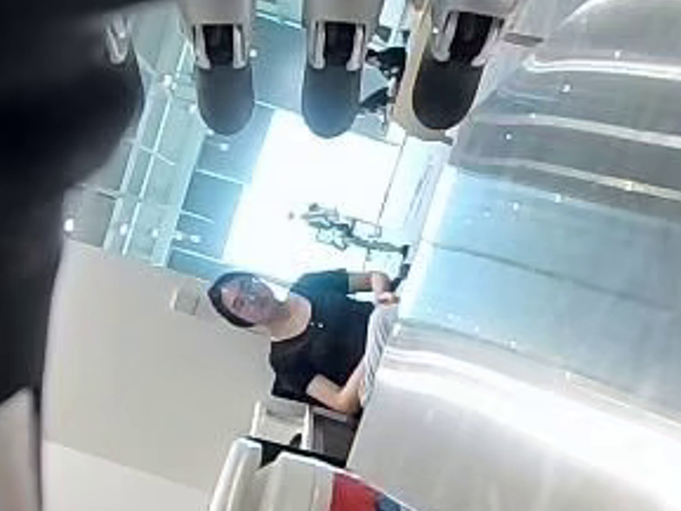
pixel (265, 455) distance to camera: 5 in.
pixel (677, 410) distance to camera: 7 in.
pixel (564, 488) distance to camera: 9 in.
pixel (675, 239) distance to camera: 9 in.
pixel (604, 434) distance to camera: 8 in.
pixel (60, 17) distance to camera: 2 in.
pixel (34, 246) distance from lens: 2 in.
